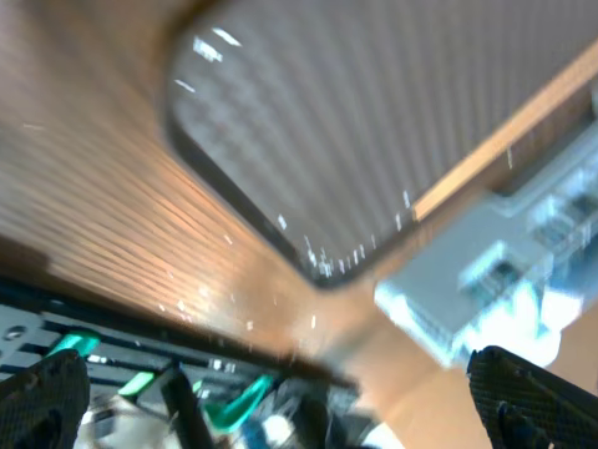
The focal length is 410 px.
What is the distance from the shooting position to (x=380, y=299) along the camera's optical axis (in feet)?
1.635

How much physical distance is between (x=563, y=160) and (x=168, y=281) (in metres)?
0.432

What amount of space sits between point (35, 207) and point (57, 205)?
10 mm

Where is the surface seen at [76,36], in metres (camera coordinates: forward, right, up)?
(0.163, -0.093, 0.078)

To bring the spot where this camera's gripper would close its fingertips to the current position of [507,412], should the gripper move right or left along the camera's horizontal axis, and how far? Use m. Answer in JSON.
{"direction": "right", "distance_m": 0.046}

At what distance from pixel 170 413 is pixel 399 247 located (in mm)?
283

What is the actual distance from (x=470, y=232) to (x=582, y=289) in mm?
225

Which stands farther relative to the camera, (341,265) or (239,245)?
(341,265)

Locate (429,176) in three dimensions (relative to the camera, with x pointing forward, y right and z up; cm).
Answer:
(39.0, 12.2, 4.5)

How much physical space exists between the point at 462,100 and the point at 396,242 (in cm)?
16.0

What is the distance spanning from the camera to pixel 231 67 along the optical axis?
209 millimetres

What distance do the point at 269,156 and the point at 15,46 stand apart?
0.146m

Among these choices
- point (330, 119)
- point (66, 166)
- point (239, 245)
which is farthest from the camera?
point (239, 245)

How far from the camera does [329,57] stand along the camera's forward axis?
239mm

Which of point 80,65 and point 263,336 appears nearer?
point 80,65

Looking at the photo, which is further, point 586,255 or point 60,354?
point 586,255

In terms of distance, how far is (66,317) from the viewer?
231 mm

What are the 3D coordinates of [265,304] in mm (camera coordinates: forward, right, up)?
(382, -32, -76)

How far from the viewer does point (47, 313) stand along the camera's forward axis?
8.66 inches

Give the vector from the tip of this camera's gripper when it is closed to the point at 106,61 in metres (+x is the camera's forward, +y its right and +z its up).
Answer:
(0.080, -0.080, 0.107)

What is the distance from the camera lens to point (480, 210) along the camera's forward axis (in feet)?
1.562

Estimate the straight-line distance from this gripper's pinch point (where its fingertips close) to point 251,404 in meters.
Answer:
0.374

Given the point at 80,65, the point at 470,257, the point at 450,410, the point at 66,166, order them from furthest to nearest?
the point at 450,410
the point at 470,257
the point at 66,166
the point at 80,65

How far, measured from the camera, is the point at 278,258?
13.55 inches

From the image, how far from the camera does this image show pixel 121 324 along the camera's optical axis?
27.4 cm

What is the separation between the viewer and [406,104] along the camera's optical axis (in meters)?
0.304

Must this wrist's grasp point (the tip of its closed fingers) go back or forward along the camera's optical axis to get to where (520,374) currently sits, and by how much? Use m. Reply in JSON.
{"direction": "back", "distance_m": 0.017}
